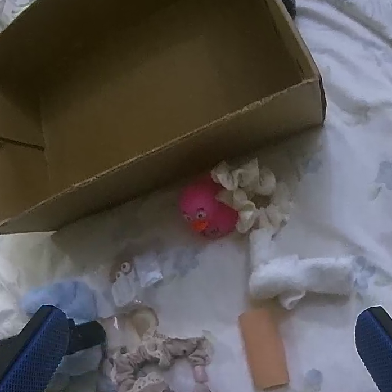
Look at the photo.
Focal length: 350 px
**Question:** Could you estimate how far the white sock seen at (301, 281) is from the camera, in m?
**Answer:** ~0.186 m

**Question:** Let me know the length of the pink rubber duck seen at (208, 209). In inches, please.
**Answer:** ~1.8 in

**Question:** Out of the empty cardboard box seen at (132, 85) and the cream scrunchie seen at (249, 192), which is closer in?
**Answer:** the cream scrunchie

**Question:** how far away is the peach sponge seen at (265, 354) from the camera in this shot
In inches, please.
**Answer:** ~7.9 in

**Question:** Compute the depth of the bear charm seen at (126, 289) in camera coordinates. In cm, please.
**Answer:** ~25.5 cm

